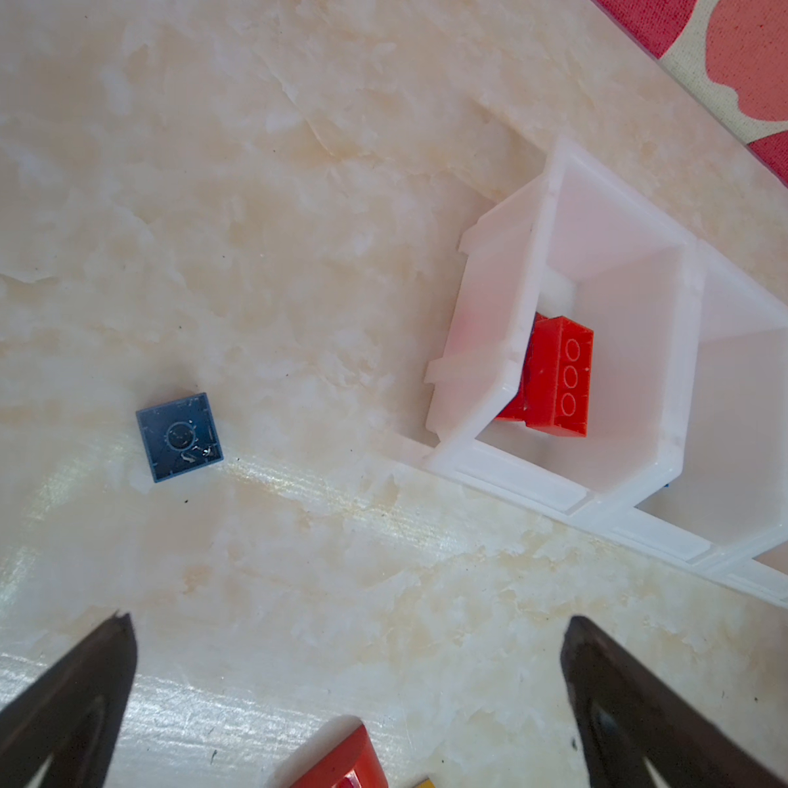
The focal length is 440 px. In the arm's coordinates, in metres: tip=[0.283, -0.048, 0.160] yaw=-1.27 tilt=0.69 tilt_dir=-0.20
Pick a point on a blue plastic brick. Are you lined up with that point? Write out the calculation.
Blue plastic brick: pixel (179, 431)
Spot straight below the gripper: (238, 526)
Error right in the picture ≈ -0.032 m
Error up in the picture ≈ 0.046 m
Picture right, in the arm's axes = (cos(yaw), sin(yaw)) = (cos(-1.27), sin(-1.27)) = (0.296, -0.955)
Picture up, in the arm's axes = (-sin(yaw), cos(yaw)) = (0.955, 0.296)
Move = error right × picture right + error up × picture up = -0.032 × (0.296, -0.955) + 0.046 × (0.955, 0.296) = (0.034, 0.044) m
Target = tip + move = (0.283, -0.048) + (0.034, 0.044) = (0.317, -0.004) m
Distance to move = √(0.034² + 0.044²) = 0.056 m
Lined up (within 0.02 m)? 0.056 ≥ 0.02, so no
